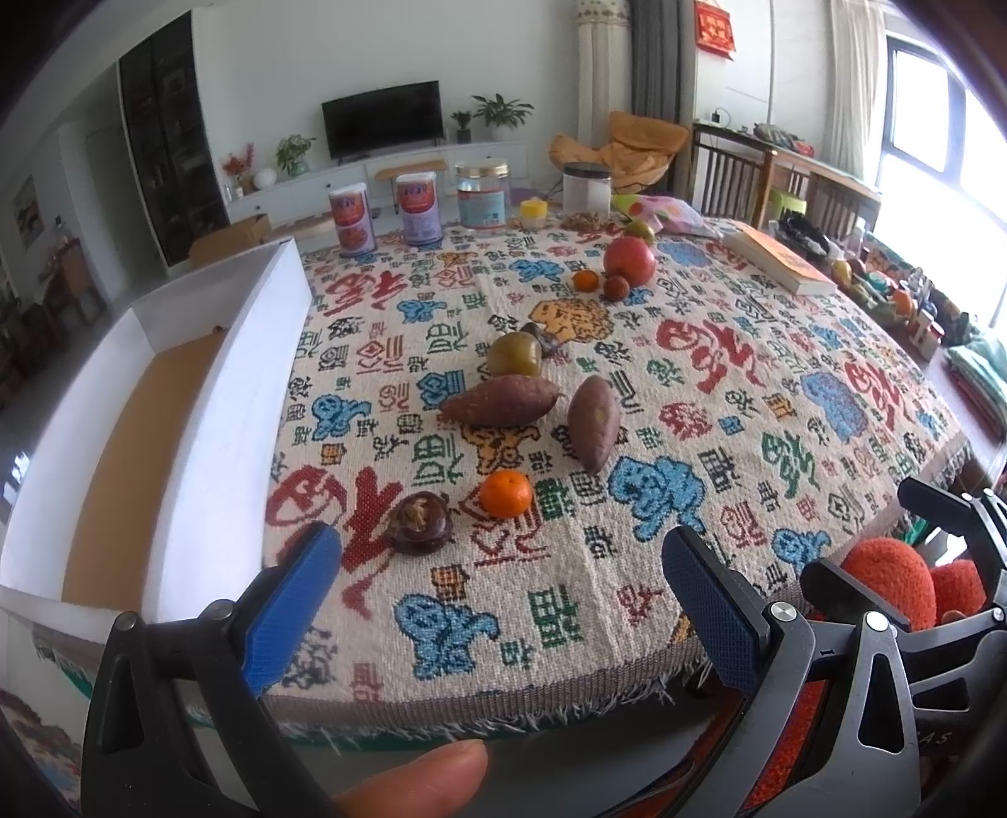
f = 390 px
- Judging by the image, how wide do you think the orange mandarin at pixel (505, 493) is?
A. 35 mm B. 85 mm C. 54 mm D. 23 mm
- A. 35 mm
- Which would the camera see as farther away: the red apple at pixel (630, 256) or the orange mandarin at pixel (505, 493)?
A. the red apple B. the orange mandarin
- A. the red apple
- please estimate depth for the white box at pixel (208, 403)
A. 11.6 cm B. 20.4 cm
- B. 20.4 cm
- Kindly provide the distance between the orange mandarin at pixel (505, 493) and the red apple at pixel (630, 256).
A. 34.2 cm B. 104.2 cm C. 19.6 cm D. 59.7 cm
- A. 34.2 cm
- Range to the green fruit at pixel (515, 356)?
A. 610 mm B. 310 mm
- B. 310 mm
